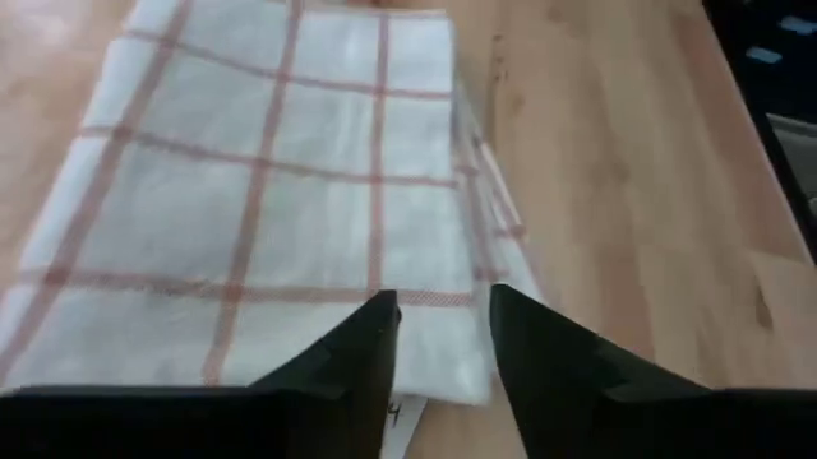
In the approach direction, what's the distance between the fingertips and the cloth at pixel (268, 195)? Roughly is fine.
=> 11 centimeters
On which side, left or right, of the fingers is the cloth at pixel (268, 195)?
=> left
